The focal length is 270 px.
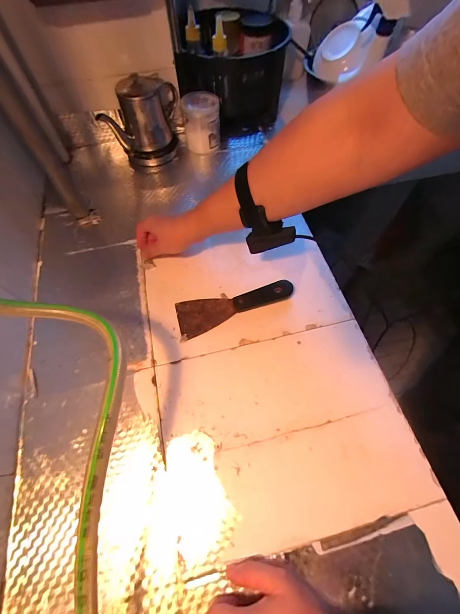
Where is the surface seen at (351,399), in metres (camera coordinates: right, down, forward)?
(0.173, 0.132, 0.387)

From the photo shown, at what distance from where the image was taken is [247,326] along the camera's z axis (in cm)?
44.1

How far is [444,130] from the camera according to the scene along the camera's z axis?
204 mm

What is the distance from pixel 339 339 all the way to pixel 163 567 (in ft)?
1.208

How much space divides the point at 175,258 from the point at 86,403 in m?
0.275

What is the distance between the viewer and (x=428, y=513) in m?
0.325

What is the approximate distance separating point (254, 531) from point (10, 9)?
834mm

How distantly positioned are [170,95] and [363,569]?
0.880 m

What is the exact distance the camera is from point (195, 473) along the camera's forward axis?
1.147 feet

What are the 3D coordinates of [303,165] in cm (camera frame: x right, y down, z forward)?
(8.0, -15.3, 29.3)

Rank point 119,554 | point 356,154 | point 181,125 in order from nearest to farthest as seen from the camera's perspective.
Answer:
point 356,154, point 119,554, point 181,125

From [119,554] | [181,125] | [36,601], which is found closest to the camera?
[36,601]

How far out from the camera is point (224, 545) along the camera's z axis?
313mm

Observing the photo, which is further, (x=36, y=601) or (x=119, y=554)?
(x=119, y=554)

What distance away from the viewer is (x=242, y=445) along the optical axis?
361 millimetres

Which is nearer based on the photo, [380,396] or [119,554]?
[380,396]

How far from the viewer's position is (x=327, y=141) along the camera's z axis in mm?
269

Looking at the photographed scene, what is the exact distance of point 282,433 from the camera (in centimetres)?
36.7

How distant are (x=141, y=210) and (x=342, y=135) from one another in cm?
43.5

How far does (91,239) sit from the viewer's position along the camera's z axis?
52.9cm

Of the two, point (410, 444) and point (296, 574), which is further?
point (410, 444)

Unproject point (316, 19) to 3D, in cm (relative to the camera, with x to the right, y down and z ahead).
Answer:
(24.1, -80.3, 75.7)

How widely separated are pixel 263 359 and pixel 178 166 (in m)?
0.492
